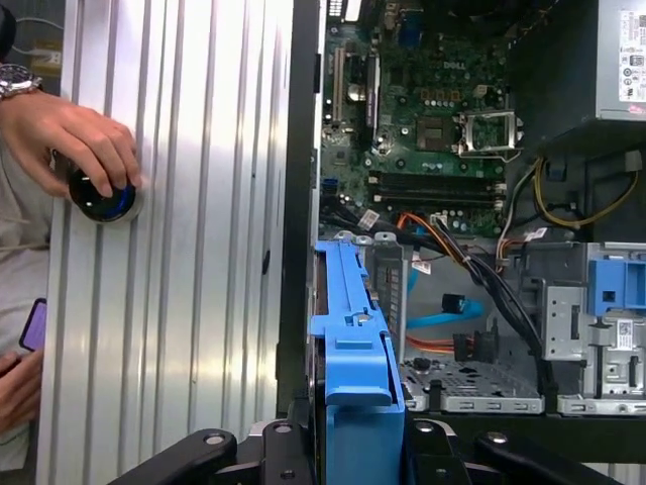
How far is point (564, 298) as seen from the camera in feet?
1.06

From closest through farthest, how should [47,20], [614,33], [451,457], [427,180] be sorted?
1. [451,457]
2. [614,33]
3. [427,180]
4. [47,20]

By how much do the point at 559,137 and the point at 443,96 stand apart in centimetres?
13.9

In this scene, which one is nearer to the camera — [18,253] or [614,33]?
[614,33]

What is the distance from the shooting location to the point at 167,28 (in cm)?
48.3

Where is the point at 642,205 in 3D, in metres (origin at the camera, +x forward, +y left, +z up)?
(0.387, -0.314, 0.041)

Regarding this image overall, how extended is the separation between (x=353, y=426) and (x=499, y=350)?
38.2 cm

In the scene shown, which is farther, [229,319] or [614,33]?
[229,319]

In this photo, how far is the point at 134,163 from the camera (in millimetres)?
447

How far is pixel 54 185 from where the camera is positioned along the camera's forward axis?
0.43 meters

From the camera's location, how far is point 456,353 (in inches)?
13.44

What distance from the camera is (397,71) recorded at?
1.540 ft

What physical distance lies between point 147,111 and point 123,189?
10.5 cm

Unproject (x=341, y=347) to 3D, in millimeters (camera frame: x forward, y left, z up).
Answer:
(114, -6, -28)

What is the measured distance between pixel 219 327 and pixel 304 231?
228 millimetres

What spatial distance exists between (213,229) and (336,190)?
154 mm

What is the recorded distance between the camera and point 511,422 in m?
0.31

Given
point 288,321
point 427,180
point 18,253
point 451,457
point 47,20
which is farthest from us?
point 47,20

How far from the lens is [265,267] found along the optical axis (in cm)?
47.9

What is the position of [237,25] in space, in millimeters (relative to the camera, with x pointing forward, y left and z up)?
(486, 101, 271)

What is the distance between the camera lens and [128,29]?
1.577 feet

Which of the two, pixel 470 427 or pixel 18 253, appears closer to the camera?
pixel 470 427

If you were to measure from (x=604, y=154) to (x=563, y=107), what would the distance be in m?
0.10
